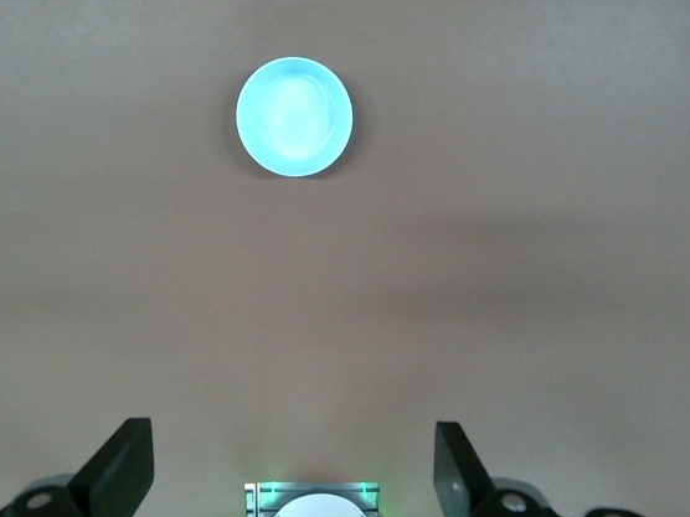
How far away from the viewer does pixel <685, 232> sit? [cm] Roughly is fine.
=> 61 cm
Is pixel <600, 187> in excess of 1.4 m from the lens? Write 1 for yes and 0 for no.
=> 0
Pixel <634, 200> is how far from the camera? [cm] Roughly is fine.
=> 60 cm
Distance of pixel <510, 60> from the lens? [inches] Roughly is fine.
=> 21 in
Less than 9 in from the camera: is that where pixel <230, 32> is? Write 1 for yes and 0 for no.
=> 0
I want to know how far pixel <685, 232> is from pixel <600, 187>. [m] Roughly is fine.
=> 0.14 m
